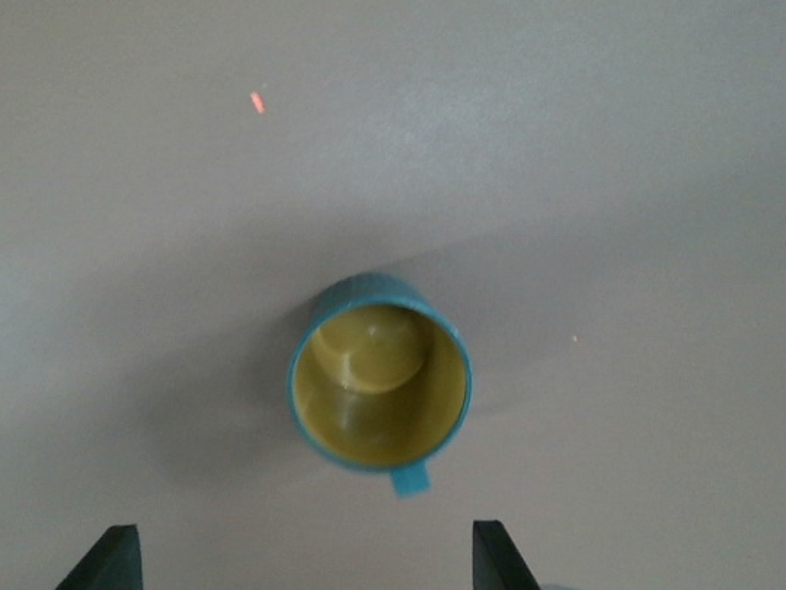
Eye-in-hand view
Prompt: quick check: the cup left or right of the tool tip
Response: Right.

Prompt: If the hand keeps moving straight where it points, how far until the fingertips are level with the cup in inches?
Response: 7.0 inches.

